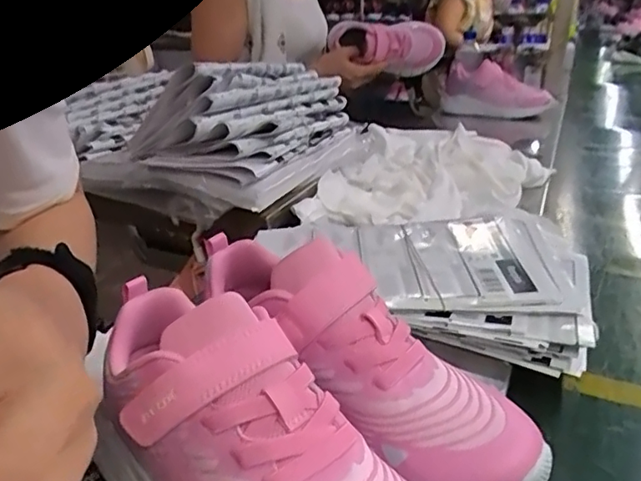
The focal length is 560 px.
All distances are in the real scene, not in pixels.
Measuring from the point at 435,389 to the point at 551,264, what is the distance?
9.83 inches

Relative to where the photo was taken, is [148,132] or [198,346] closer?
[198,346]

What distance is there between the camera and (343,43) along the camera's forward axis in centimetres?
103.9

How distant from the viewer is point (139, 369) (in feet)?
0.784

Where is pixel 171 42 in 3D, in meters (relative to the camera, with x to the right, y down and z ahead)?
(-0.509, -0.677, 1.907)

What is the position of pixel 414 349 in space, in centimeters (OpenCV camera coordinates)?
(4.8, 5.6, 28.6)

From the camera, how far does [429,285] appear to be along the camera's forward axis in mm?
445

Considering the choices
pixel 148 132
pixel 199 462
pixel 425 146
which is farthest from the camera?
pixel 425 146

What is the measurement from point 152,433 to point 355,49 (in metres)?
0.913

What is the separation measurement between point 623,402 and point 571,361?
0.054 meters

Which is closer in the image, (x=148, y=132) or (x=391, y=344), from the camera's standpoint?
(x=391, y=344)

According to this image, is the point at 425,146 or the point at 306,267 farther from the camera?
the point at 425,146

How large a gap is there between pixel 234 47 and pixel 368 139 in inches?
14.66

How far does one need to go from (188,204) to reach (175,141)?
69mm

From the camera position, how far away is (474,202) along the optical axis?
639 mm

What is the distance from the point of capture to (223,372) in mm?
232

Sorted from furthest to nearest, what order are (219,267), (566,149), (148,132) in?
(566,149), (148,132), (219,267)

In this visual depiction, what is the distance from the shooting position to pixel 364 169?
2.462 ft

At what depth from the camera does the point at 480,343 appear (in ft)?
1.310

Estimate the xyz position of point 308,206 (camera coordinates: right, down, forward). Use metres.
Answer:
(-0.014, -0.038, 0.636)

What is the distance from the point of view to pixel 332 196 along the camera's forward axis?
0.667 m

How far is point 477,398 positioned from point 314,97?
0.500 m

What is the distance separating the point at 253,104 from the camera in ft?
1.982
